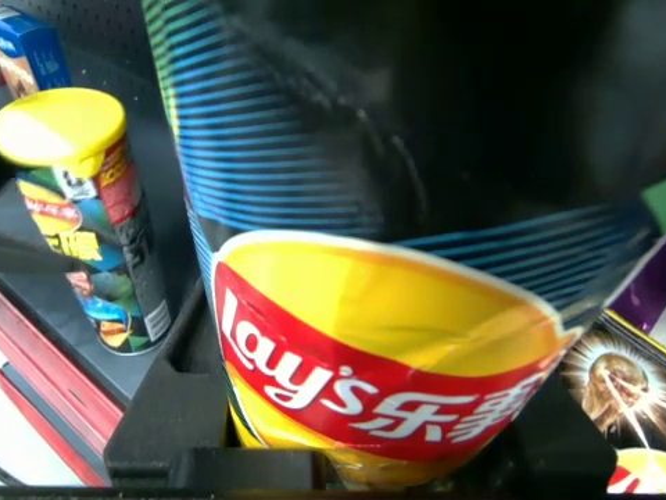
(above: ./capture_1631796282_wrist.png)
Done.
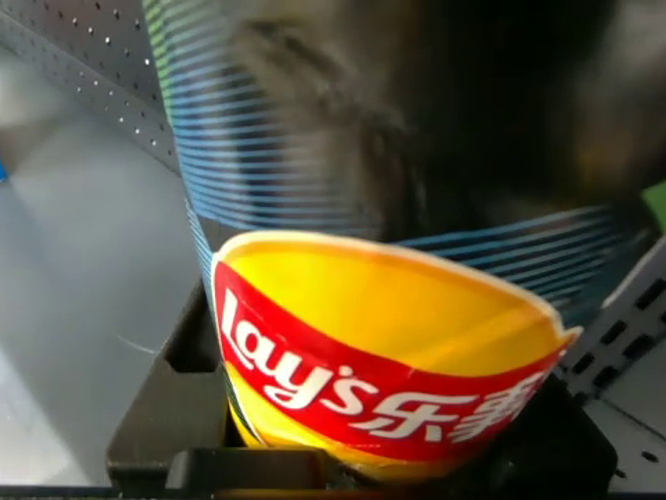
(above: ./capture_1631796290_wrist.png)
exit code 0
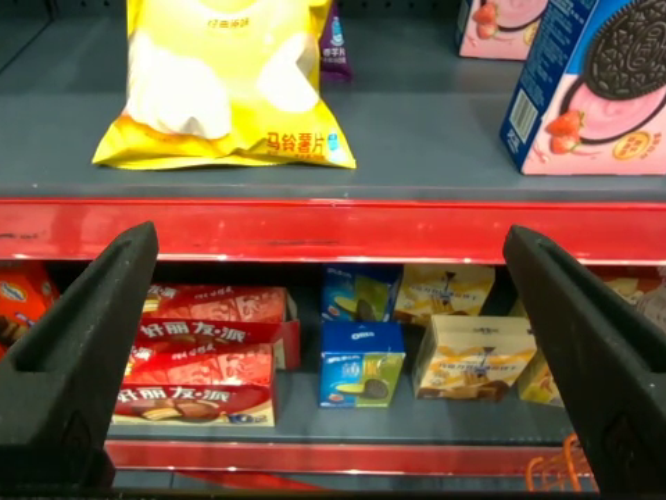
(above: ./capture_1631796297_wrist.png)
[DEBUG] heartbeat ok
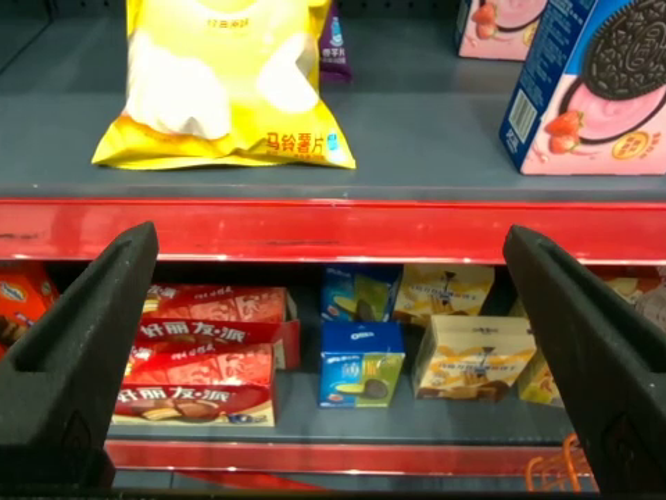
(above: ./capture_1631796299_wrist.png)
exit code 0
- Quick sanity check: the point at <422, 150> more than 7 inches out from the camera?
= Yes.
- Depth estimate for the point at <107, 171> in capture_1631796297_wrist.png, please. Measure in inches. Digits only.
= 11.2
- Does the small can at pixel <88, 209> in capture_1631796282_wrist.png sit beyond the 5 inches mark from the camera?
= Yes.
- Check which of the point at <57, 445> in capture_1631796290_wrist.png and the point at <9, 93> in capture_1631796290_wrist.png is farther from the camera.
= point at <9, 93> in capture_1631796290_wrist.png
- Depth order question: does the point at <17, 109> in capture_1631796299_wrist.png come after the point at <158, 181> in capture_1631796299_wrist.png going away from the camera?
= Yes.
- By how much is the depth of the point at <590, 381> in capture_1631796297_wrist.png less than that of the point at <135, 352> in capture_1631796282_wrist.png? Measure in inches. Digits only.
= 11.4
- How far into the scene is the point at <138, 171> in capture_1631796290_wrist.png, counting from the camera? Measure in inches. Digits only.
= 14.0
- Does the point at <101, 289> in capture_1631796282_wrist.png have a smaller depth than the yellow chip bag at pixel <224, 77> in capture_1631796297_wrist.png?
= No.
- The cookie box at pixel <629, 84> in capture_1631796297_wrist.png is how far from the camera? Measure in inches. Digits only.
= 10.3
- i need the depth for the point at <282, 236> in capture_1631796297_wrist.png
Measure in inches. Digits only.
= 11.4
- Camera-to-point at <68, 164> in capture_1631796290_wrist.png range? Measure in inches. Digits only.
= 14.1
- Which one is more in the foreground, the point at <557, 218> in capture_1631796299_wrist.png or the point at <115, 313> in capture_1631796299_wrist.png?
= point at <115, 313> in capture_1631796299_wrist.png
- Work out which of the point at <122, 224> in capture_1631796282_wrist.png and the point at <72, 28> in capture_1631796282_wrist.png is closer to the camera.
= point at <122, 224> in capture_1631796282_wrist.png
